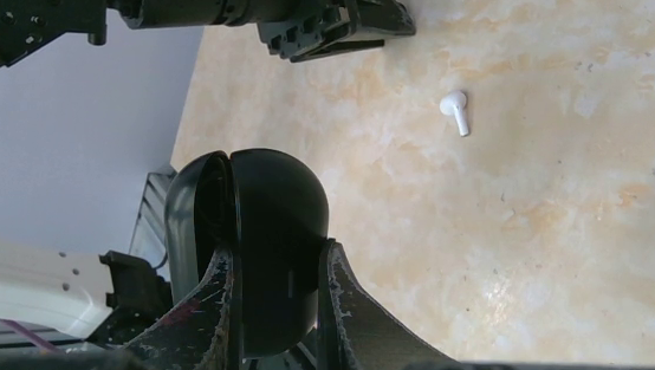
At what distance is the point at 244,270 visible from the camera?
115 mm

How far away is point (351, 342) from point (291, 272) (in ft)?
0.190

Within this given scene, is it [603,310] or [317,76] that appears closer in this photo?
[603,310]

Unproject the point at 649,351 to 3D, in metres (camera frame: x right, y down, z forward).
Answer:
(0.156, 0.081, 0.255)

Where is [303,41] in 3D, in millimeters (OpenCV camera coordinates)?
(-17, -98, 348)

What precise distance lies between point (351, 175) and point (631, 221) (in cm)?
21.8

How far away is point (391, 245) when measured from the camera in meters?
0.393

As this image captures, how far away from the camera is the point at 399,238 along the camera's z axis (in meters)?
0.388

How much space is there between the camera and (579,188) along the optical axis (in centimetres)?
28.8

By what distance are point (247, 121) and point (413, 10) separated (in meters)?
0.249

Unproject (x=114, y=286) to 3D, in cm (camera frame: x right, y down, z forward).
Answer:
(-20.2, 9.6, 47.3)

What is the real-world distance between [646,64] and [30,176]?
29.14 inches

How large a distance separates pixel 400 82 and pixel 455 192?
0.103 meters

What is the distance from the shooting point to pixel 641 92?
26.9cm

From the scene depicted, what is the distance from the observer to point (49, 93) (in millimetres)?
681

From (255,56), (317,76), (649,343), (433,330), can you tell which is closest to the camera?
(649,343)

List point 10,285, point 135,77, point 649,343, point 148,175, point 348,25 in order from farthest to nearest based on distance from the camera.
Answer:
1. point 148,175
2. point 135,77
3. point 10,285
4. point 348,25
5. point 649,343

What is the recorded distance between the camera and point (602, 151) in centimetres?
28.1

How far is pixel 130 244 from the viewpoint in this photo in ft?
2.755

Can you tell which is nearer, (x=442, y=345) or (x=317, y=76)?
(x=442, y=345)

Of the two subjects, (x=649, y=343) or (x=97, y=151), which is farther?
(x=97, y=151)

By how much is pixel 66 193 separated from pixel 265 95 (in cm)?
39.2

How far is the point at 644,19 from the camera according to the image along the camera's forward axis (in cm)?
27.0
